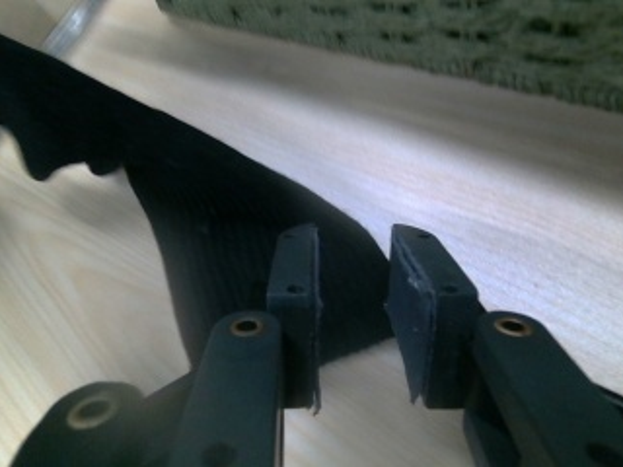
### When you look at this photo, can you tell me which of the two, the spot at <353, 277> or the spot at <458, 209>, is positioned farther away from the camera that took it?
The spot at <458, 209> is further.

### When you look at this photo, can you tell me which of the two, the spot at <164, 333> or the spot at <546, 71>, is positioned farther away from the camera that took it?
The spot at <164, 333> is further.

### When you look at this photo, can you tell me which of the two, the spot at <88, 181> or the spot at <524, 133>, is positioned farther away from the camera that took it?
The spot at <88, 181> is further.

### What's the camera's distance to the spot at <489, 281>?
113 mm, roughly.

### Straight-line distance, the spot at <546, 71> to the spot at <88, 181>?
Approximately 185 mm.

